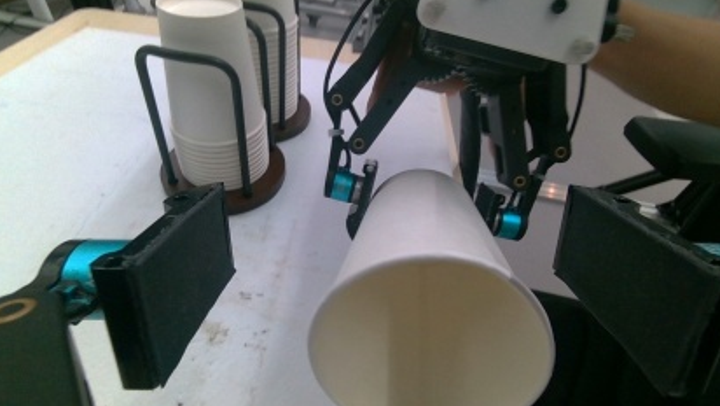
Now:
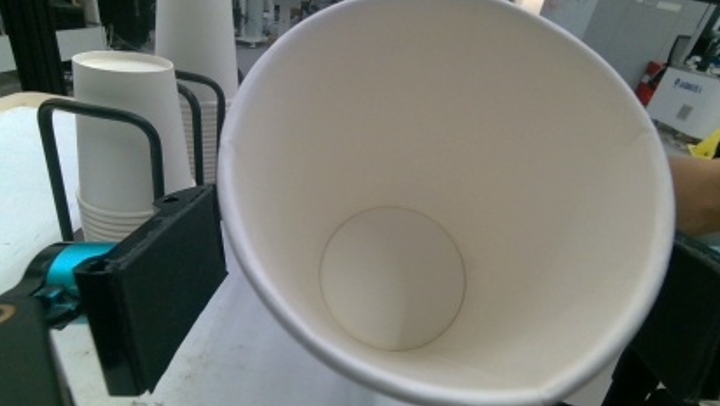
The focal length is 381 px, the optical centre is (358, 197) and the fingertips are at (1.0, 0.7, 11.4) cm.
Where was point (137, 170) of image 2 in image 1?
[220, 105]
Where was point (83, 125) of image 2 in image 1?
[171, 66]
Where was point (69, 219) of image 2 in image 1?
[166, 147]
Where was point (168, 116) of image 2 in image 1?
[242, 54]
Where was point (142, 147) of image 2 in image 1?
[224, 85]
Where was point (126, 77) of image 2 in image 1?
[205, 22]
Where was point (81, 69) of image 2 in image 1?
[164, 15]
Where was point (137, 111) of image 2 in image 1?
[217, 53]
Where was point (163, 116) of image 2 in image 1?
[238, 55]
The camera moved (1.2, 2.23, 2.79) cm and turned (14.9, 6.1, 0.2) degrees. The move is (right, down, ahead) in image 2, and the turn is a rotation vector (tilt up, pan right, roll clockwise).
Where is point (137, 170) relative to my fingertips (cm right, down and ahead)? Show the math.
Same point in image 1: (220, 105)
Lens distortion: small
Without the rotation = (220, 105) rotated by (-14.9, -6.1, -0.2) degrees = (177, 205)
Parallax in x = 177 − 137 = 40 px
Pixels from centre = 177 − 358 = -181 px
Depth = (focal length × move right − pixels from centre × move ahead) ÷ parallax = (381 × 1.2 − (-181) × 2.79) ÷ 40 = (457.2 − (-504.99)) ÷ 40 = 962.19 ÷ 40 = 24.1 cm
Right of the camera = (x − centre x) × depth ÷ focal length = (137 − 358) × 24.1 ÷ 381 = -14.0 cm
Down from the camera = (y − centre y) × depth ÷ focal length = (170 − 197) × 24.1 ÷ 381 = -1.7 cm
Offset = (right, down, depth) − fingertips = (-14.0, -1.7, 24.1) − (1.0, 0.7, 11.4) = (-15.0, -2.4, 12.7) cm
Between the fingers? no
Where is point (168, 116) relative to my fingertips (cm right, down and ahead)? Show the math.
Same point in image 1: (242, 54)
Lens distortion: small
Without the rotation = (242, 54) rotated by (-14.9, -6.1, -0.2) degrees = (204, 156)
Parallax in y = 156 − 116 = 40 px
Pixels from centre = 156 − 197 = -41 px
Depth = (focal length × move down − pixels from centre × move ahead) ÷ parallax = (381 × 2.23 − (-41) × 2.79) ÷ 40 = (849.63 − (-114.39)) ÷ 40 = 964.02 ÷ 40 = 24.1 cm
Right of the camera = (x − centre x) × depth ÷ focal length = (168 − 358) × 24.1 ÷ 381 = -12.0 cm
Down from the camera = (y − centre y) × depth ÷ focal length = (116 − 197) × 24.1 ÷ 381 = -5.1 cm
Offset = (right, down, depth) − fingertips = (-12.0, -5.1, 24.1) − (1.0, 0.7, 11.4) = (-13.0, -5.8, 12.7) cm
Between the fingers? no
